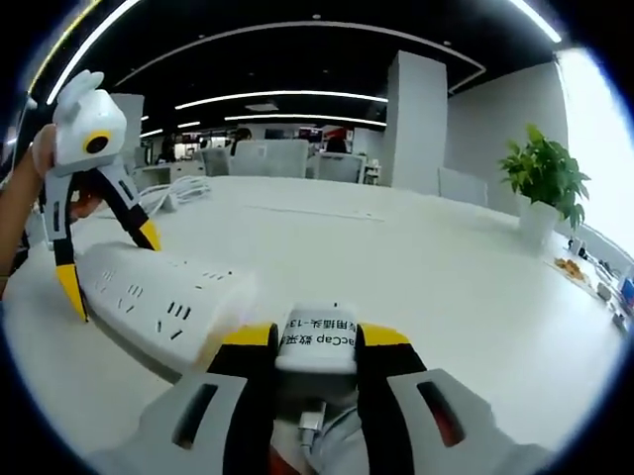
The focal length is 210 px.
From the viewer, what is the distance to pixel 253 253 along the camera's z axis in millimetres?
228

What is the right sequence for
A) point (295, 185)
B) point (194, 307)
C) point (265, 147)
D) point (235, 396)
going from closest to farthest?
point (235, 396) < point (194, 307) < point (295, 185) < point (265, 147)

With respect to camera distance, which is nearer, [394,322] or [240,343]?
[240,343]

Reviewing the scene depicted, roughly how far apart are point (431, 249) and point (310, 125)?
17.322 ft

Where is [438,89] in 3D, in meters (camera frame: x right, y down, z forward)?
(1.643, -1.994, 1.932)

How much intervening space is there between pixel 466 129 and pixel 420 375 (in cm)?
370.2

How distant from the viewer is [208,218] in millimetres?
336

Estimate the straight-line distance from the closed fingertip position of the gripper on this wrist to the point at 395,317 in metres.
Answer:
0.054

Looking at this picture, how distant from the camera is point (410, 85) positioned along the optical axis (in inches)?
79.20

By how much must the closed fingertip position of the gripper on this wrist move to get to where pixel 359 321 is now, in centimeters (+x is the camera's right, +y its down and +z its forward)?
(2.0, 0.6, 1.5)

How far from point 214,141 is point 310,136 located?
2.441 metres

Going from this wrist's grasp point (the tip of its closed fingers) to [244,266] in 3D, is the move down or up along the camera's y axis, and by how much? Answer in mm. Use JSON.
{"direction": "up", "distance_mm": 26}

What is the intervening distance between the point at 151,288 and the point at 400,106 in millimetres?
2931

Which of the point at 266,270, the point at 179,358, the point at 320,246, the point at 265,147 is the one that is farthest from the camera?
the point at 265,147

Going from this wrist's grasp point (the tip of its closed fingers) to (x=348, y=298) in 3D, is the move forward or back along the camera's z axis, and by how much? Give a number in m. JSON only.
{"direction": "forward", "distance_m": 0.040}

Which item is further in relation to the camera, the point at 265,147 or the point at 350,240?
the point at 265,147

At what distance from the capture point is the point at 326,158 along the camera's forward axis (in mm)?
1882

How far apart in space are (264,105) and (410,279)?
537.1cm

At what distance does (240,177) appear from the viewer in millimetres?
910

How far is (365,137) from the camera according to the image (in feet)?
15.577

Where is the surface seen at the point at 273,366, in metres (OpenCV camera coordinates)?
(-0.017, 0.052, 0.071)

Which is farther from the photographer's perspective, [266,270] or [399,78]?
[399,78]

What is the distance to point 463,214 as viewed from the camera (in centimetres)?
58.4

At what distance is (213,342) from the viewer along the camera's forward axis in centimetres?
8.6

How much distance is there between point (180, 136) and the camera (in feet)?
13.313

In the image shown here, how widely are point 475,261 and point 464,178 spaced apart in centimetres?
117.8

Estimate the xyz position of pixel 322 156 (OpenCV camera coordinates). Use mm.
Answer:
(57, -760, 1877)
